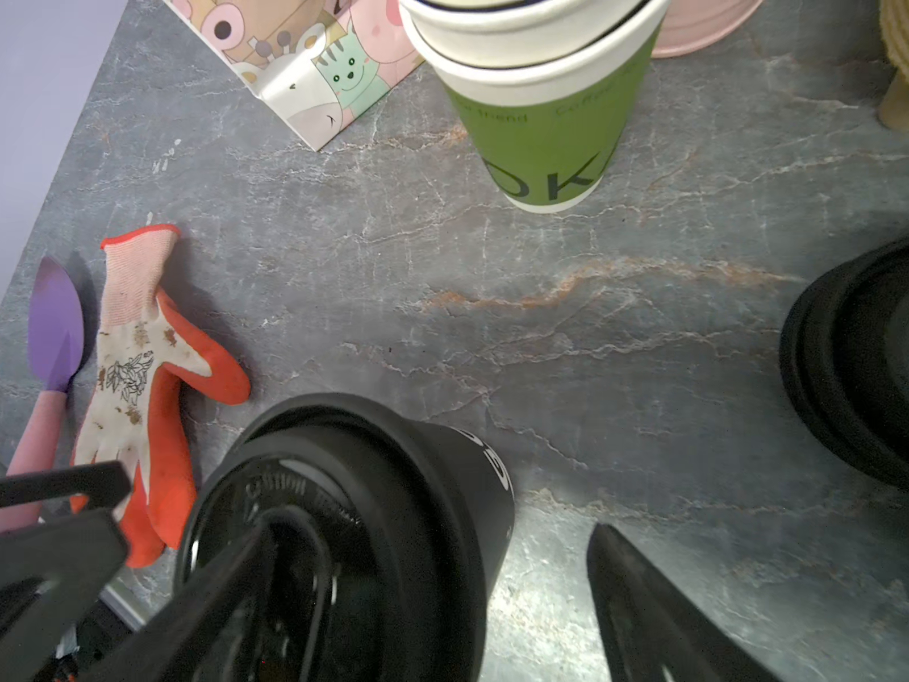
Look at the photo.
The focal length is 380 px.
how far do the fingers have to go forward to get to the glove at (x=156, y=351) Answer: Still 16.1 cm.
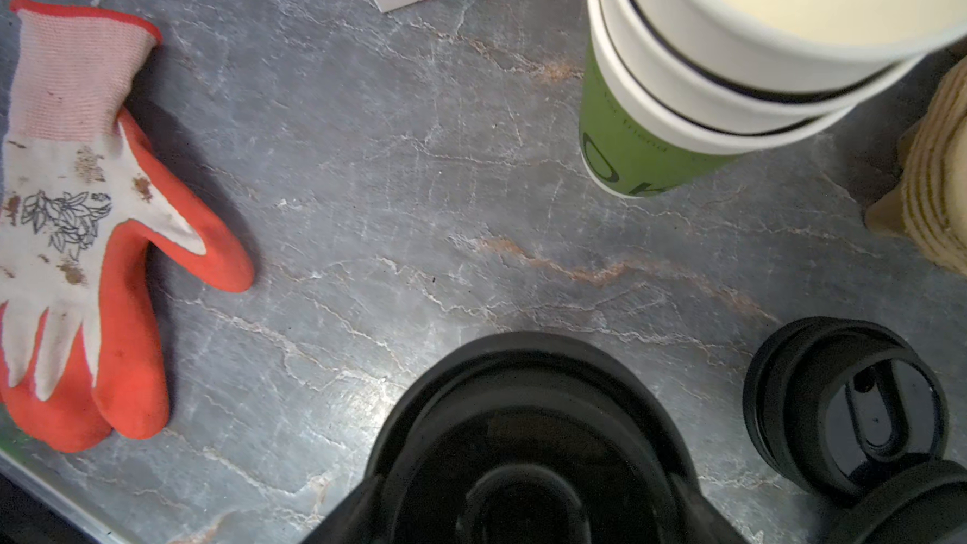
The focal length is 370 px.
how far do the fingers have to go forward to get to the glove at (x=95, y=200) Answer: Still 12.5 cm.
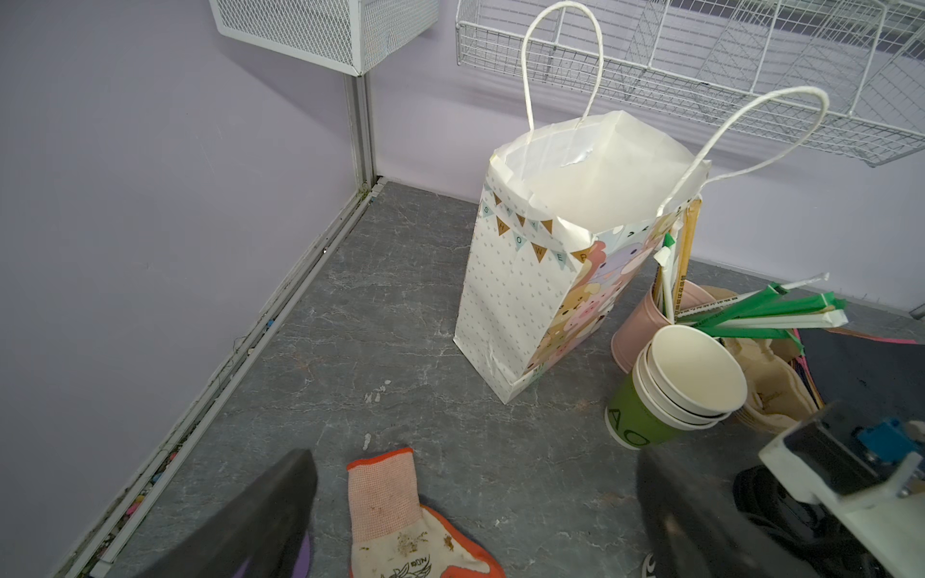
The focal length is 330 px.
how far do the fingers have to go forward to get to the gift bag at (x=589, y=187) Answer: Still 37.9 cm.
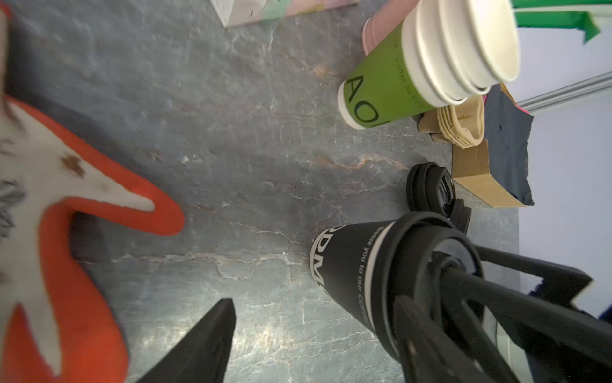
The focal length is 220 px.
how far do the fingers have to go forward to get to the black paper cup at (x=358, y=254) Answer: Still 4.6 cm.
